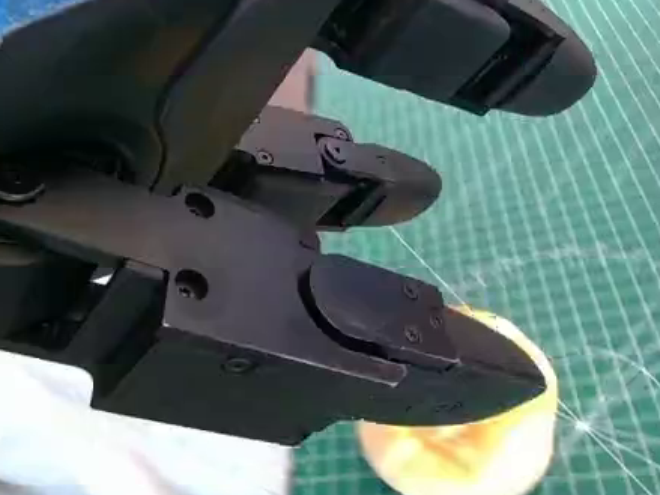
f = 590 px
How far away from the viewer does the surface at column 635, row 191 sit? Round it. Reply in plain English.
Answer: Roughly 30cm from the viewpoint.
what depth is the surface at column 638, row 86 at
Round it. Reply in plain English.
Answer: Maybe 34cm.
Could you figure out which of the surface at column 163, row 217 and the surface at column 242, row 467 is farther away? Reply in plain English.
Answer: The surface at column 242, row 467 sits farther back.
